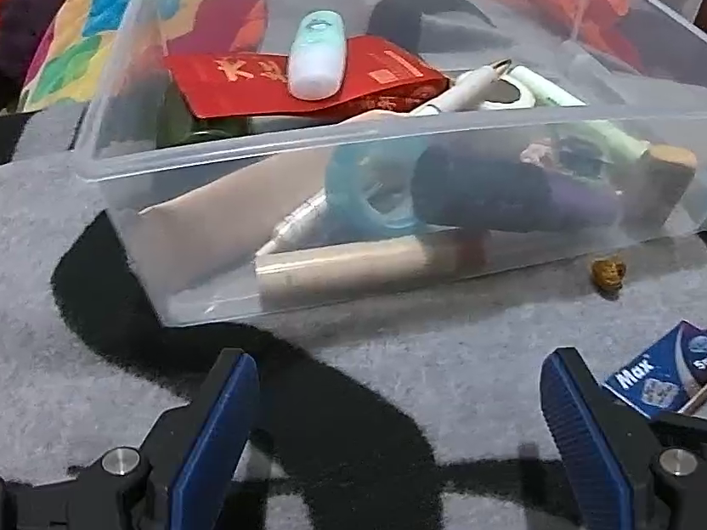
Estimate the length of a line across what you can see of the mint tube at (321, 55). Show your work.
True size ~ 2.5 cm
Opposite edges: (289, 52), (347, 58)
Apparent size = sqrt((347 - 289)**2 + (58 - 52)**2) = 58 px
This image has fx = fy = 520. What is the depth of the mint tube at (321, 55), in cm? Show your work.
Distance = focal length * true size / apparent size = 520 * 2.5 / 58 = 22.4 cm
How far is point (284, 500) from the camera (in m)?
0.12
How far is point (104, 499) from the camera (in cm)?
6.2
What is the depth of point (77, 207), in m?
0.19
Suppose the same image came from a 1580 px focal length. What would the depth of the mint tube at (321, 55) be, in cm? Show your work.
Distance = focal length * true size / apparent size = 1580 * 2.5 / 58 = 68.1 cm
